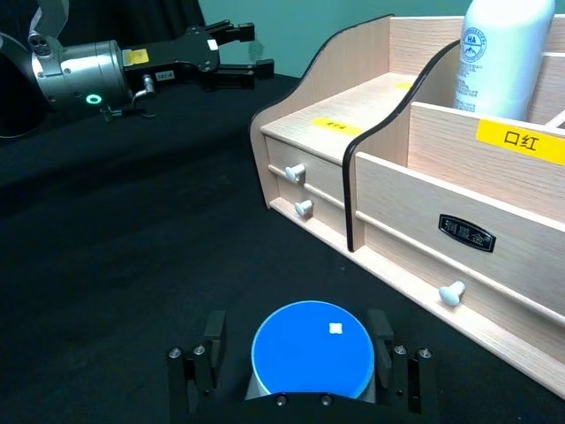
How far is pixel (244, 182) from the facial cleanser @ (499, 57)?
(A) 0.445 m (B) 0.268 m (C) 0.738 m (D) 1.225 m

B

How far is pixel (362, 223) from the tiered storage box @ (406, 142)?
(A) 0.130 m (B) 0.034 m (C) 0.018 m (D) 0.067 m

D

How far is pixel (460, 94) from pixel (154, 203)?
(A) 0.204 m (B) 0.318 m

B

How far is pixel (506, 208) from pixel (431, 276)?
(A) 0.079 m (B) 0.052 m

A

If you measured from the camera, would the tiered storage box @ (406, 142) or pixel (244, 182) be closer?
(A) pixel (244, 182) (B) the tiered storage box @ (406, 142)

B

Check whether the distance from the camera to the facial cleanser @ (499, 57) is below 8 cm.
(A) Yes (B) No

B

